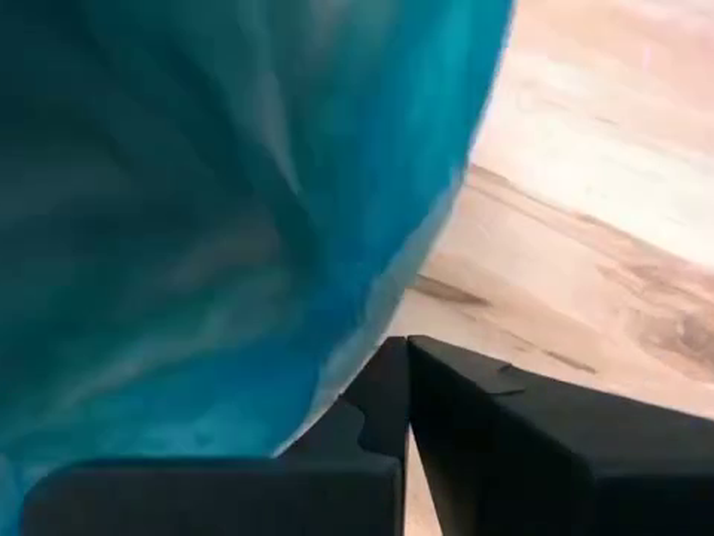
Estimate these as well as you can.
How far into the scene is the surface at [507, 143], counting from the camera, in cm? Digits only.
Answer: 23.8
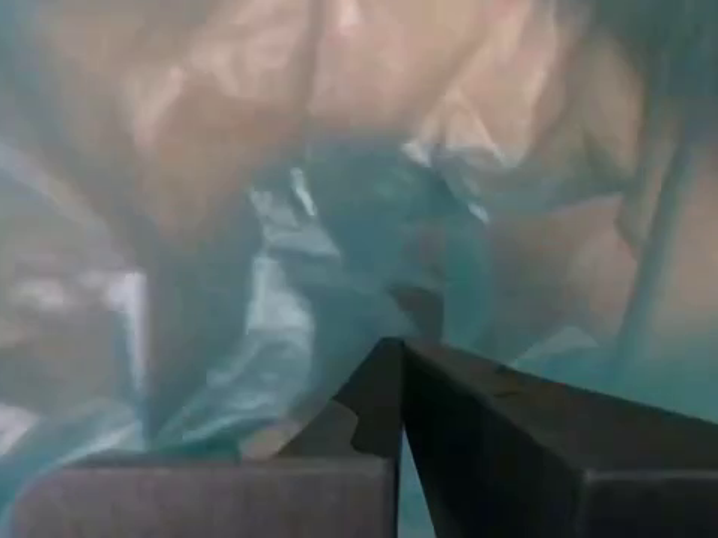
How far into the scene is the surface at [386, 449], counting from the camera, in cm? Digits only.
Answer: 6.0
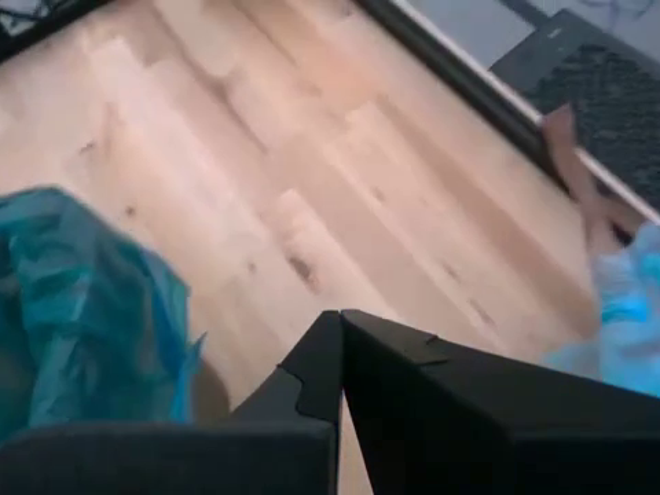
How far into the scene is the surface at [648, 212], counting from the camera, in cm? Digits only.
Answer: 39.5
